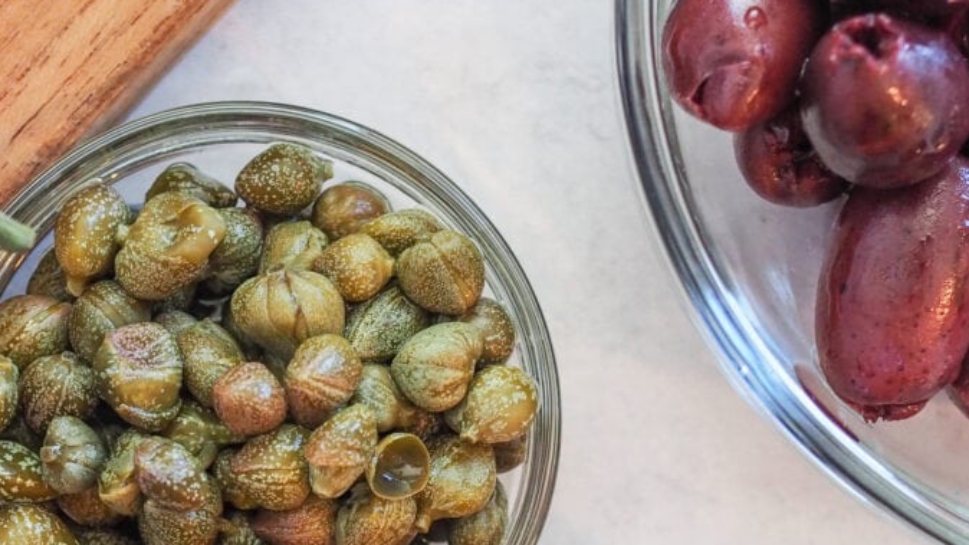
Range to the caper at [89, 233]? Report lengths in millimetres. About 248 mm.
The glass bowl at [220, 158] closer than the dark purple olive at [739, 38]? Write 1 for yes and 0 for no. 0
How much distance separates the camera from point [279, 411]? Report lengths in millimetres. About 243 mm.
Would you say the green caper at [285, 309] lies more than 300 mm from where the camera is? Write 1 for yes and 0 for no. 0
